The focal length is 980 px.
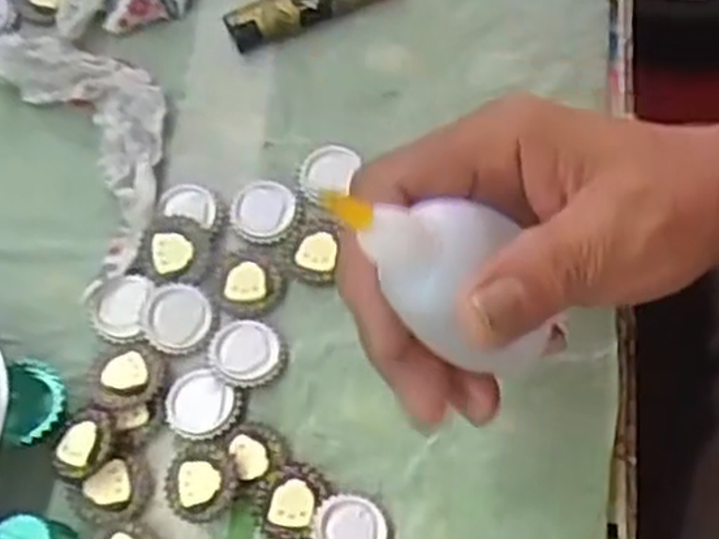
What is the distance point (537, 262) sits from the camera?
10.09 inches

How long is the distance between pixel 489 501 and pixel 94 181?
20.6 cm

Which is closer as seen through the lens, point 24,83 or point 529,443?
point 529,443

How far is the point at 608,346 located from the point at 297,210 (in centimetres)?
13.5

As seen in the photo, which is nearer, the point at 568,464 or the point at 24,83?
the point at 568,464

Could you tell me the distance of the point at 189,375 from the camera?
0.372 m

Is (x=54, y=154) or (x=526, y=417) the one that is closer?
(x=526, y=417)

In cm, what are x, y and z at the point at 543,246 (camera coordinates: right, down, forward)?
(5.0, -0.6, 26.1)

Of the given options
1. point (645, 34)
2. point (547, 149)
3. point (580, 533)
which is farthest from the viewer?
point (645, 34)

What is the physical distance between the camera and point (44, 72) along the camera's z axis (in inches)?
16.77

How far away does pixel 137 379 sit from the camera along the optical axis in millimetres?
367

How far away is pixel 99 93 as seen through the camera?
41.9 centimetres

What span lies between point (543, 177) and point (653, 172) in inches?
1.25

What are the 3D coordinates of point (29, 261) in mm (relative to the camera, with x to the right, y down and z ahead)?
(-132, -3, 401)

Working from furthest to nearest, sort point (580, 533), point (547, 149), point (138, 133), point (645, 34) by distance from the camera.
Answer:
point (645, 34), point (138, 133), point (580, 533), point (547, 149)

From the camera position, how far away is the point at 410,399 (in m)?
0.283

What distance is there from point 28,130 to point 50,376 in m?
0.120

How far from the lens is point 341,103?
16.66 inches

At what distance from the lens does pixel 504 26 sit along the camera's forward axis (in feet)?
1.402

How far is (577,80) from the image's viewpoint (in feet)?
1.378

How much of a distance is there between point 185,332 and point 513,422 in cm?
12.9

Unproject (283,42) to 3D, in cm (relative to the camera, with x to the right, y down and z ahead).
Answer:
(-3.3, -9.9, 43.0)

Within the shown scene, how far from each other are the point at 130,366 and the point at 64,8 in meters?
0.173
